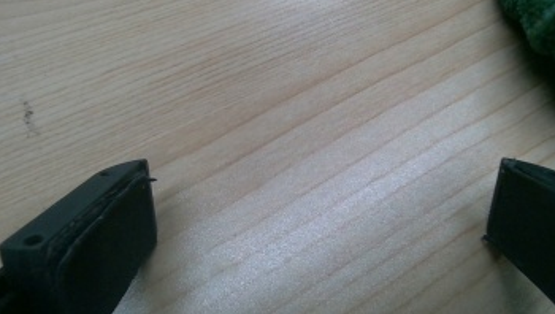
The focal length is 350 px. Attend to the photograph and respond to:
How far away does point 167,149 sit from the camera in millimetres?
109

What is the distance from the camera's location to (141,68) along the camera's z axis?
4.85 inches

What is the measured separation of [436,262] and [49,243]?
88 mm

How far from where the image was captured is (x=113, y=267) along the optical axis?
0.068 metres

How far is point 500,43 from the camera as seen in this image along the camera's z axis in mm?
123

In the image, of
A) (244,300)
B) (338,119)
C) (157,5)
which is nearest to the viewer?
(244,300)

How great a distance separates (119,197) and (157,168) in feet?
0.121

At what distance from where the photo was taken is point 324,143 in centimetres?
10.8

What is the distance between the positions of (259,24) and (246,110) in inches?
1.53

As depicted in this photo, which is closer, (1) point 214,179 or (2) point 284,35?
(1) point 214,179

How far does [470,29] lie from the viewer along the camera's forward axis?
12.6 cm

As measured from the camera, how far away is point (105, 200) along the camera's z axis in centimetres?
6.7

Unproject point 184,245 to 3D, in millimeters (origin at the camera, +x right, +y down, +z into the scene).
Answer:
(-26, 24, 96)

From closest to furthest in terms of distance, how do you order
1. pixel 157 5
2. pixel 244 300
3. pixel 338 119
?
pixel 244 300
pixel 338 119
pixel 157 5

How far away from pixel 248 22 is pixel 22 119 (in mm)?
85

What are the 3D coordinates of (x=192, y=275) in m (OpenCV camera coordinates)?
(-0.023, 0.031, 0.092)

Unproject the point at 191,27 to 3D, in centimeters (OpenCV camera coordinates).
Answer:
(-3.3, -4.9, 13.1)

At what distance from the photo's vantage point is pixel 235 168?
0.105 meters

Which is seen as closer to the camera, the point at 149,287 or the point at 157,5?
the point at 149,287

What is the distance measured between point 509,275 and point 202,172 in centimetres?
9.0

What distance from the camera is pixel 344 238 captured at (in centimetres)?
9.5

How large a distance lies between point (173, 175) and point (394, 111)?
7.3cm

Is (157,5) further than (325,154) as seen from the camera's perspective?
Yes
